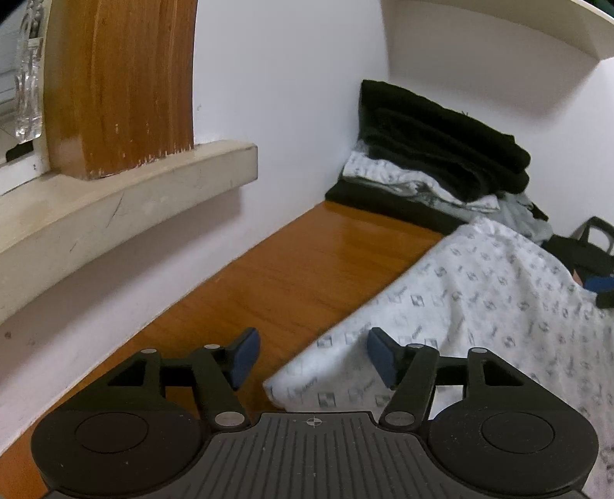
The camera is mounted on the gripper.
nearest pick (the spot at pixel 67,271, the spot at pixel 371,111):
the spot at pixel 67,271
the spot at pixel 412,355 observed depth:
100 millimeters
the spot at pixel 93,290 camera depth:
143 millimeters
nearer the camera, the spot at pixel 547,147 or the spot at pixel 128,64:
the spot at pixel 128,64
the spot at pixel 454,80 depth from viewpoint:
529 millimeters
